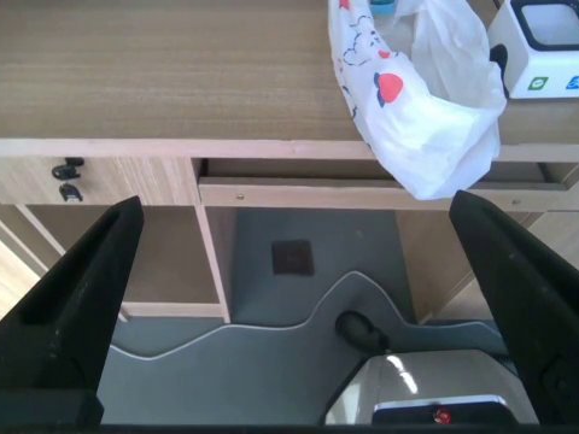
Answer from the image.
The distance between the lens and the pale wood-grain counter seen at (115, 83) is 48.0 cm.
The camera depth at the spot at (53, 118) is 44.0 cm.
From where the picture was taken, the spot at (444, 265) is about 89.9 cm away.
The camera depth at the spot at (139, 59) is 51.1 cm.
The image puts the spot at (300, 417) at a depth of 93.4 cm.
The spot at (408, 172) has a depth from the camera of 39.3 cm.
